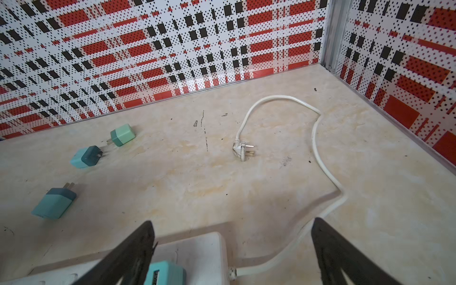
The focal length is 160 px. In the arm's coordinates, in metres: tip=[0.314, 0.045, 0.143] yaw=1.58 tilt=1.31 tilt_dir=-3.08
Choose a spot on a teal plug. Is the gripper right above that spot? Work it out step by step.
Teal plug: at (122, 135)
Going straight down, the gripper lands at: (250, 273)
Error right in the picture ≈ -0.283 m
Error up in the picture ≈ 0.261 m
Picture right, in the arm's axes = (cos(yaw), sin(yaw)) = (cos(1.58), sin(1.58)) = (-0.009, 1.000)
Picture up, in the arm's axes = (-sin(yaw), cos(yaw)) = (-1.000, -0.009)
Move = error right × picture right + error up × picture up = -0.283 × (-0.009, 1.000) + 0.261 × (-1.000, -0.009) = (-0.258, -0.285) m
Goal = tip + move = (0.314, 0.045) + (-0.258, -0.285) = (0.056, -0.240) m
Distance to move = √((-0.258)² + (-0.285)²) = 0.384 m
Lined up (within 0.02 m)? 0.384 ≥ 0.02, so no
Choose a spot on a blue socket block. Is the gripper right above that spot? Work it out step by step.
Blue socket block: at (86, 157)
Going straight down, the gripper lands at: (250, 273)
Error right in the picture ≈ -0.343 m
Error up in the picture ≈ 0.204 m
Picture right, in the arm's axes = (cos(yaw), sin(yaw)) = (cos(1.58), sin(1.58)) = (-0.009, 1.000)
Picture up, in the arm's axes = (-sin(yaw), cos(yaw)) = (-1.000, -0.009)
Move = error right × picture right + error up × picture up = -0.343 × (-0.009, 1.000) + 0.204 × (-1.000, -0.009) = (-0.201, -0.345) m
Goal = tip + move = (0.314, 0.045) + (-0.201, -0.345) = (0.113, -0.300) m
Distance to move = √((-0.201)² + (-0.345)²) = 0.399 m
Lined up (within 0.02 m)? 0.399 ≥ 0.02, so no
